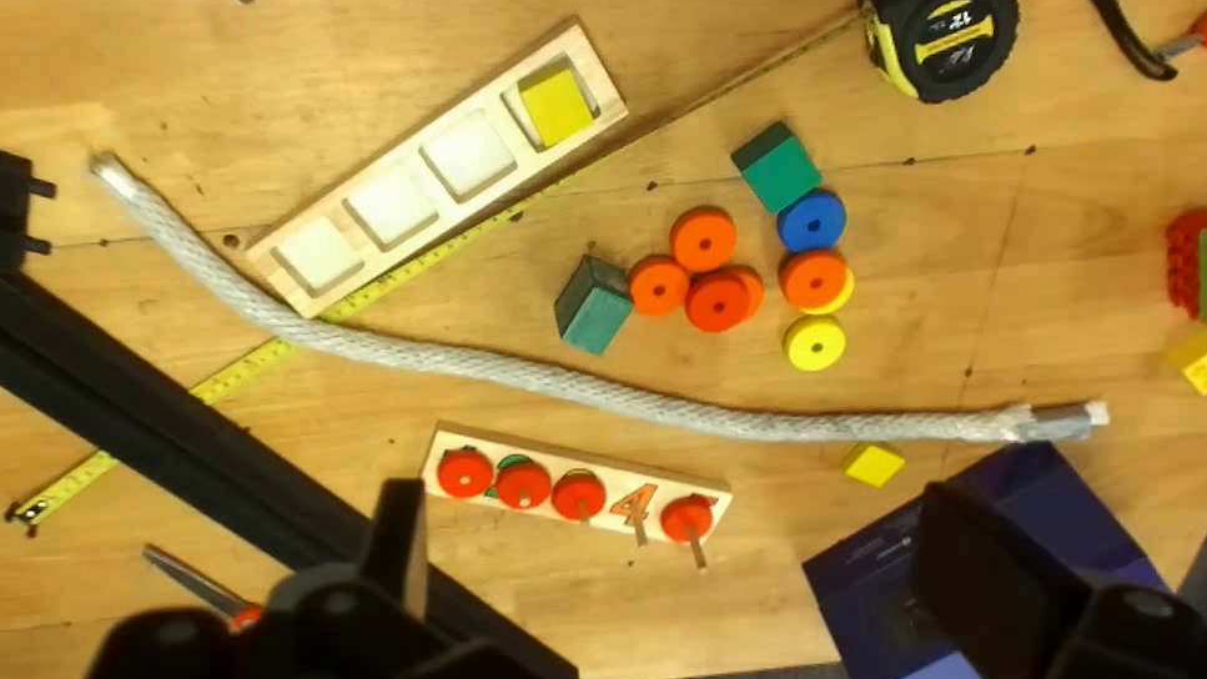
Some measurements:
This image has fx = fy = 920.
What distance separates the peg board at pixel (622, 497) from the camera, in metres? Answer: 0.639 m or so.
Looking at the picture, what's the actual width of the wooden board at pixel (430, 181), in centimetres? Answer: Around 5.6 cm across.
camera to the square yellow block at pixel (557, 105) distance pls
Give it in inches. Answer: Depth: 18.3 in.
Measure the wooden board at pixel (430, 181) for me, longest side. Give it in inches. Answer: I'd say 8.6 in.
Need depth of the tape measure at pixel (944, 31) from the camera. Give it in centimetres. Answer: It's 43.2 cm away.
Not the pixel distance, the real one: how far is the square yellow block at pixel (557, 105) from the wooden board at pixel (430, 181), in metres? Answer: Best guess: 0.078 m.
